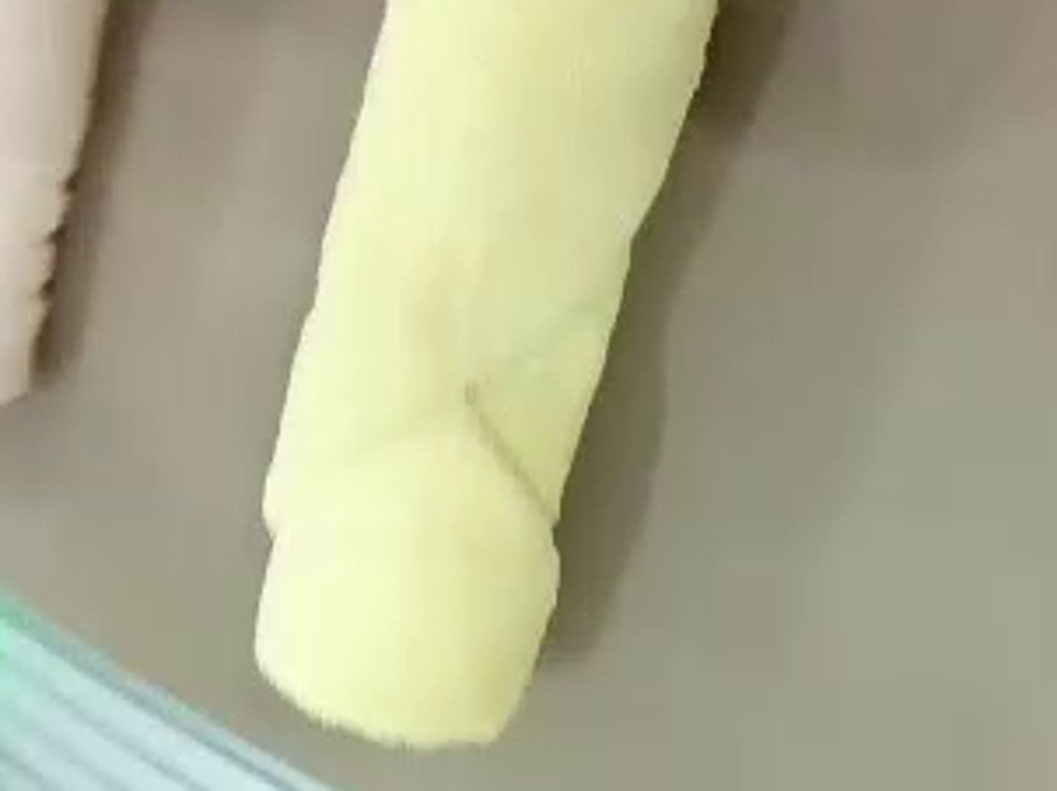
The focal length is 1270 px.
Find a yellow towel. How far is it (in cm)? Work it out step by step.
Location: (481, 309)
Opposite edges: (320, 256), (611, 333)
Size in pixels = sqrt((611 - 320)^2 + (333 - 256)^2) = 301 px
Actual size: about 7.3 cm
Depth = focal length * actual size / size in pixels = 1270 * 7.3 / 301 = 30.8 cm
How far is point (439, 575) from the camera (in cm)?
30.3
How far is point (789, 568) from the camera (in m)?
0.34
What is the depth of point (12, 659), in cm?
65.3
